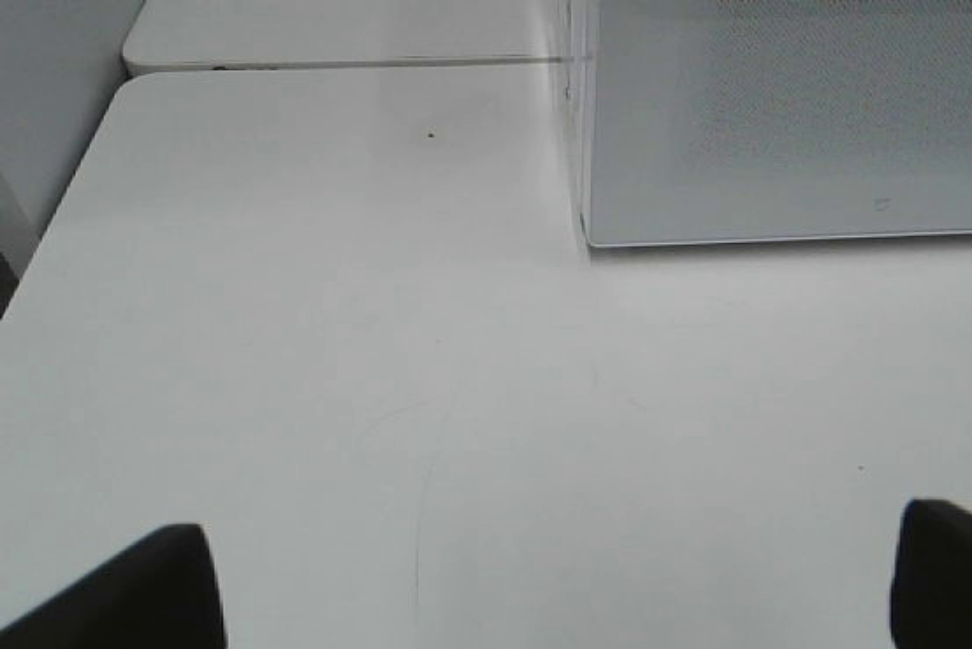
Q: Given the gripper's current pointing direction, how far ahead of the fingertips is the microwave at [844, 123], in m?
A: 0.382 m.
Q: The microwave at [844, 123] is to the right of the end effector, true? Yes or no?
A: Yes.
